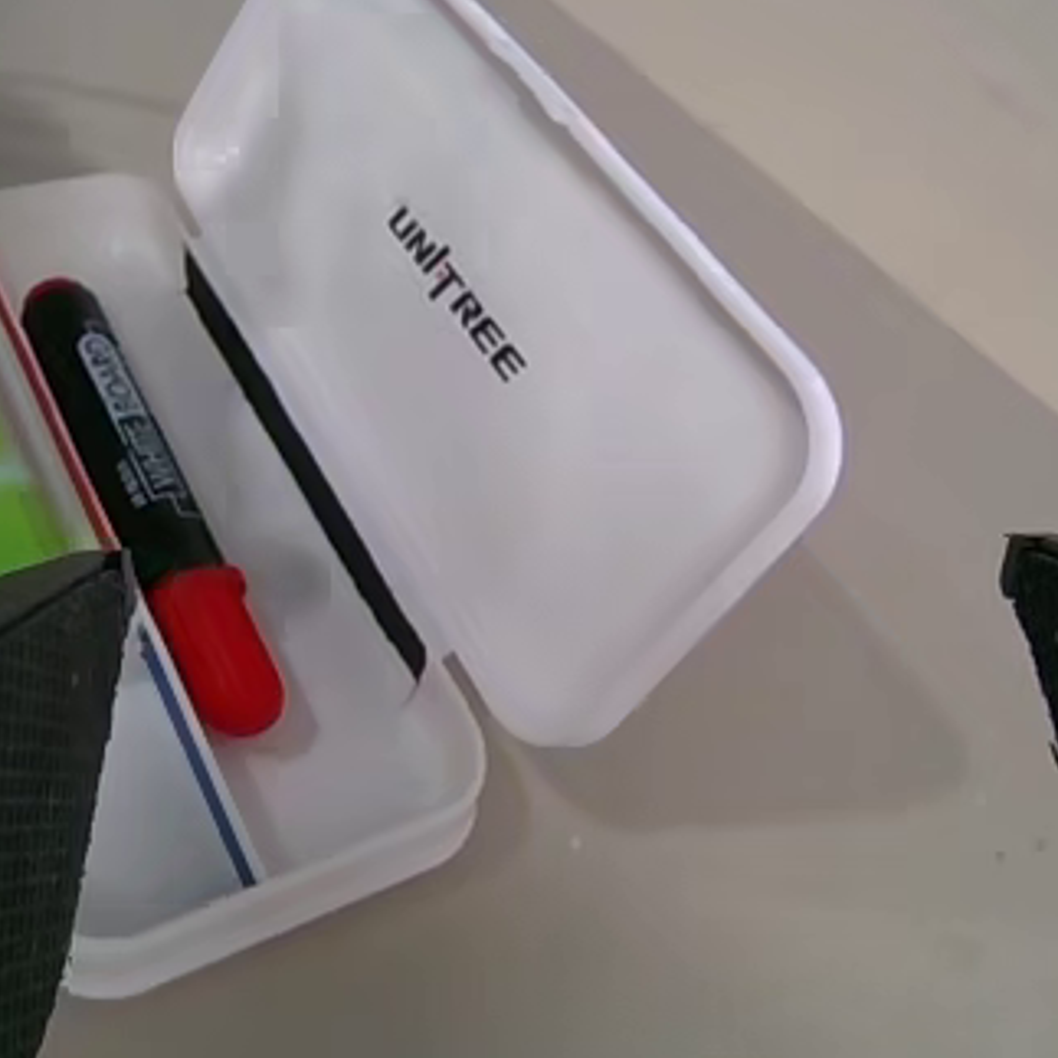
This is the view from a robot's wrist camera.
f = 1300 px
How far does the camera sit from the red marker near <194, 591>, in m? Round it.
approx. 0.26 m
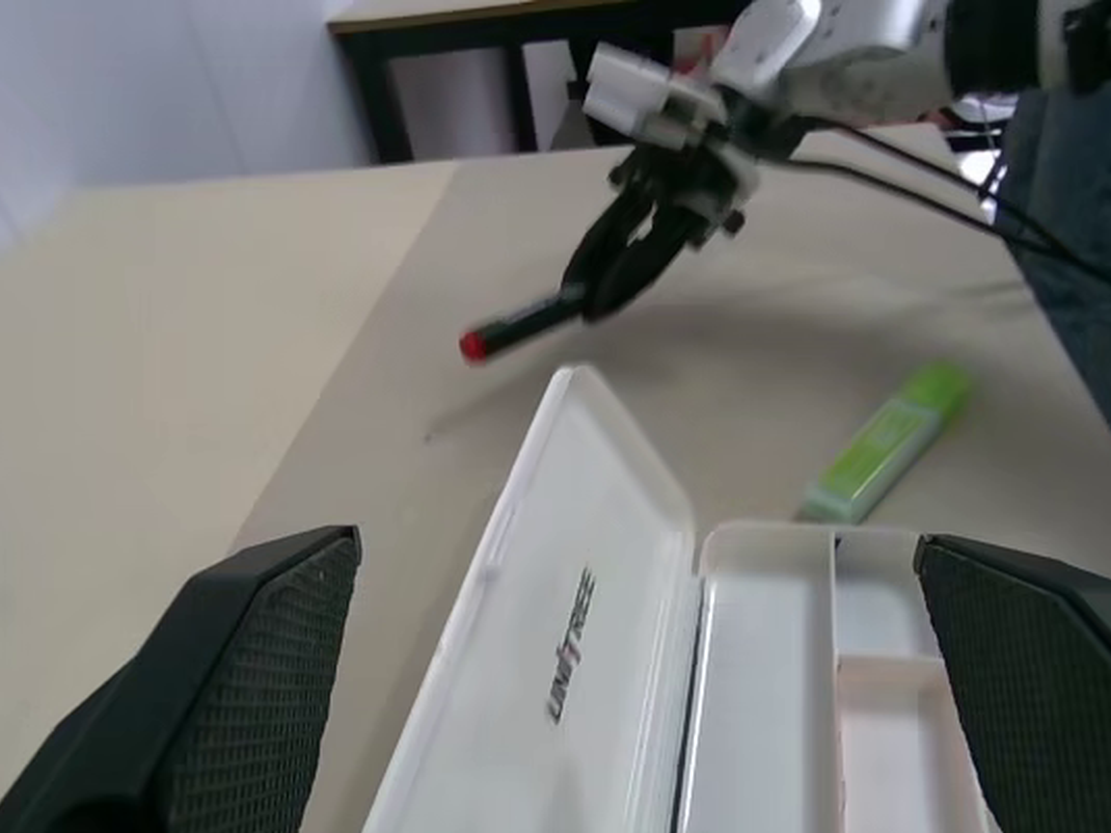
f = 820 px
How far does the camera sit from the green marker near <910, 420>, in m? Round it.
approx. 0.35 m
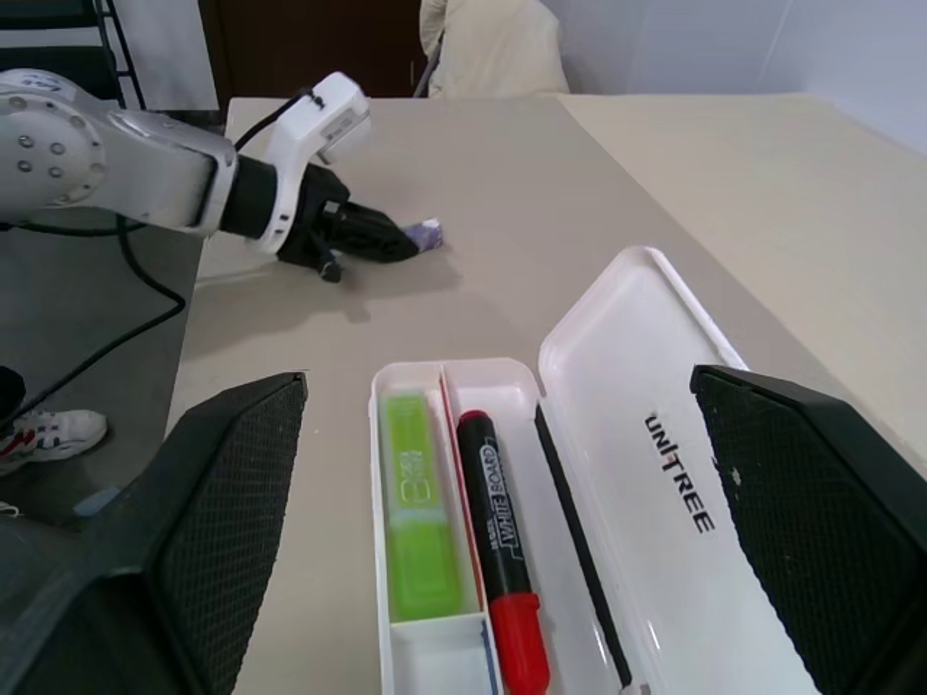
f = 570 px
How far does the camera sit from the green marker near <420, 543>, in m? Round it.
approx. 0.24 m
